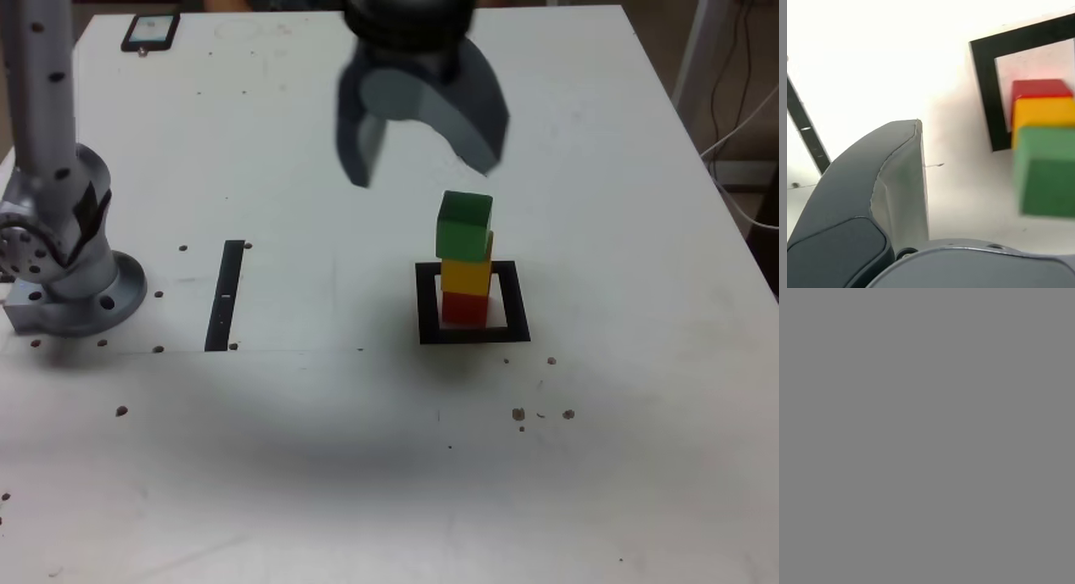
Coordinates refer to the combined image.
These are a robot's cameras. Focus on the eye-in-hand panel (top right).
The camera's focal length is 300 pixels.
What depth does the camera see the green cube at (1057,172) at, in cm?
16.1 centimetres from the camera.
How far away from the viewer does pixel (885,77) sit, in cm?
26.9 centimetres or so.
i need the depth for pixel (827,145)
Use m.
About 0.310 metres.
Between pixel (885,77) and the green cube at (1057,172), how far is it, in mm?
Approximately 171 millimetres.
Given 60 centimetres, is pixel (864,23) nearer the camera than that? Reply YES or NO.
YES
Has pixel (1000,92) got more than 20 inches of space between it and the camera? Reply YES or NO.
NO
